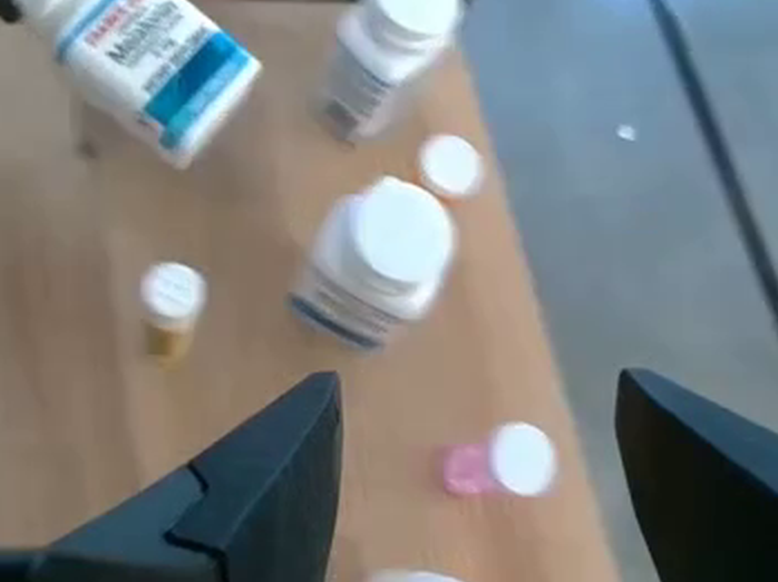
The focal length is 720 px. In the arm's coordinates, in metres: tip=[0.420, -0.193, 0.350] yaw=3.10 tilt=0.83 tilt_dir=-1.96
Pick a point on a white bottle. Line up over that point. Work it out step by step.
White bottle: pixel (157, 65)
Going straight down, the gripper lands at: (225, 534)
Error right in the picture: about -0.067 m
Error up in the picture: about 0.156 m
Picture right, in the arm's axes = (cos(yaw), sin(yaw)) = (cos(3.10), sin(3.10)) = (-0.999, 0.042)
Picture up, in the arm's axes = (-sin(yaw), cos(yaw)) = (-0.042, -0.999)
Move = error right * picture right + error up * picture up = -0.067 * (-0.999, 0.042) + 0.156 * (-0.042, -0.999) = (0.060, -0.159) m
New position = tip + move = (0.420, -0.193) + (0.060, -0.159) = (0.480, -0.352) m
Length of the move = sqrt(0.060^2 + (-0.159)^2) = 0.170 m
Lined up already (within 0.02 m)? 0.170 >= 0.02, so no
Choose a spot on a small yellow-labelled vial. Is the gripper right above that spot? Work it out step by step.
Small yellow-labelled vial: pixel (172, 284)
Going straight down, the gripper lands at: (225, 534)
Error right in the picture: about -0.049 m
Error up in the picture: about 0.063 m
Picture right, in the arm's axes = (cos(yaw), sin(yaw)) = (cos(3.10), sin(3.10)) = (-0.999, 0.042)
Picture up, in the arm's axes = (-sin(yaw), cos(yaw)) = (-0.042, -0.999)
Move = error right * picture right + error up * picture up = -0.049 * (-0.999, 0.042) + 0.063 * (-0.042, -0.999) = (0.046, -0.065) m
New position = tip + move = (0.420, -0.193) + (0.046, -0.065) = (0.466, -0.258) m
Length of the move = sqrt(0.046^2 + (-0.065)^2) = 0.080 m
Lined up (within 0.02 m)? 0.080 >= 0.02, so no
